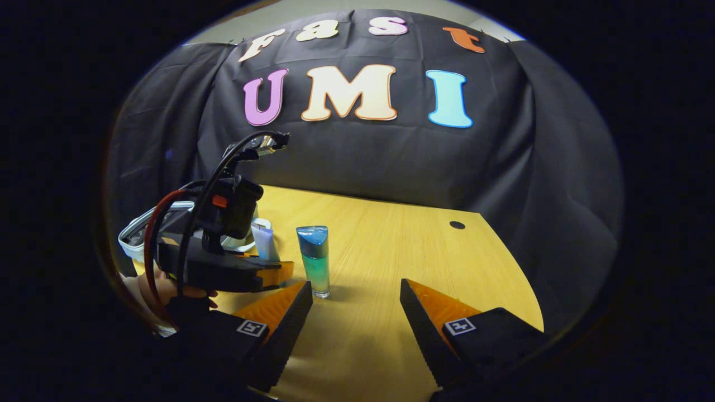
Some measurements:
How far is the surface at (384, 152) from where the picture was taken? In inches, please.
23.5 inches

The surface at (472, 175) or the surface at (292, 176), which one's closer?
the surface at (472, 175)

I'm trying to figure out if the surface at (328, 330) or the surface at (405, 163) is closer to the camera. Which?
the surface at (328, 330)

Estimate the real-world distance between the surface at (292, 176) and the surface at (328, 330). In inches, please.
26.6 inches

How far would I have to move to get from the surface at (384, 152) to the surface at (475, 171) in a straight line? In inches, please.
13.9 inches

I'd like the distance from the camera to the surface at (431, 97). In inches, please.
18.9 inches

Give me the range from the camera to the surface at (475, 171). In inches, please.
21.5 inches

